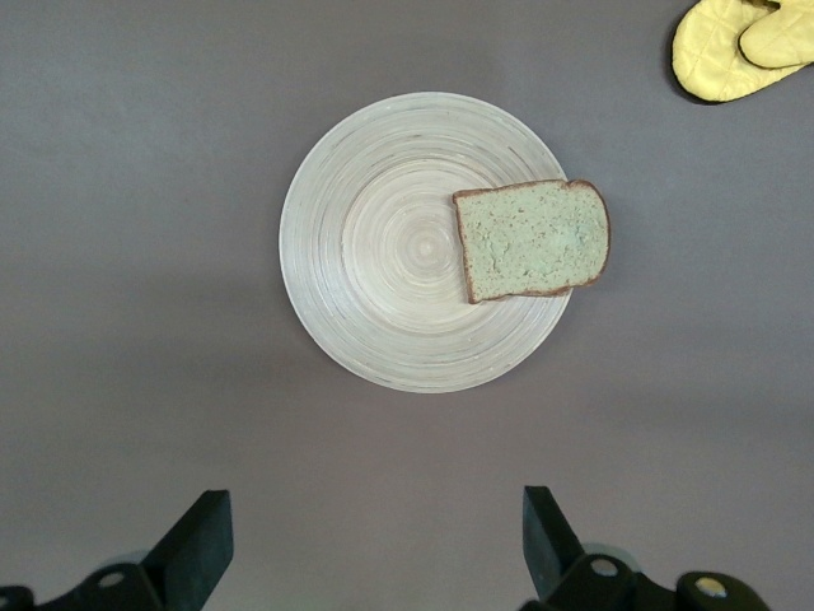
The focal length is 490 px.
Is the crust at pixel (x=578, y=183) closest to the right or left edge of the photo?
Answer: right
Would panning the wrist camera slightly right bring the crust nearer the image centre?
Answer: yes
